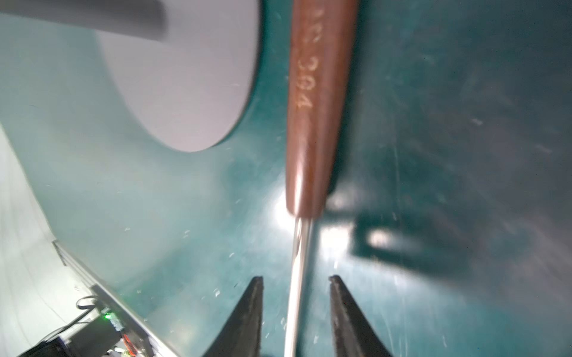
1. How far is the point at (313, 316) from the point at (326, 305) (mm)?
Looks like 16 millimeters.
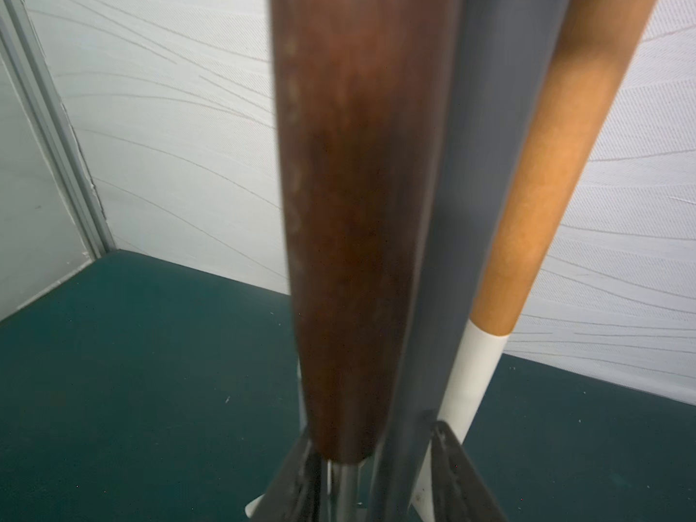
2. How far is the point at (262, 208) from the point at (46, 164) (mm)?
Looks like 342 millimeters.
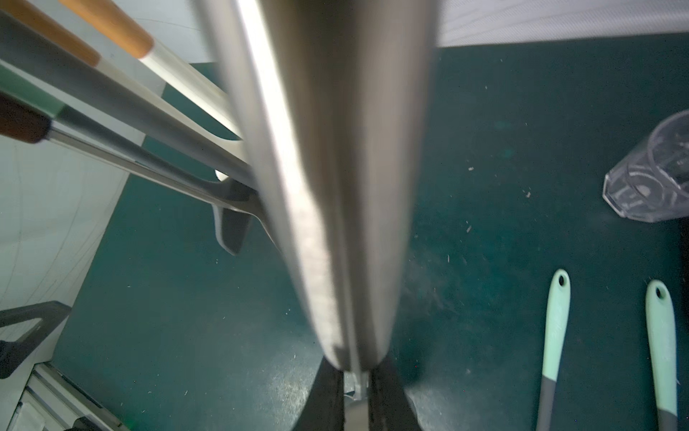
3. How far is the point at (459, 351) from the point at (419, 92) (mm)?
Looks like 330 millimeters.
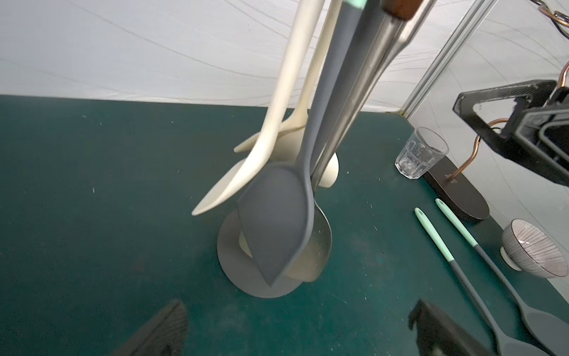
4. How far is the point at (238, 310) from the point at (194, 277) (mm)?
Looks like 65 millimeters.
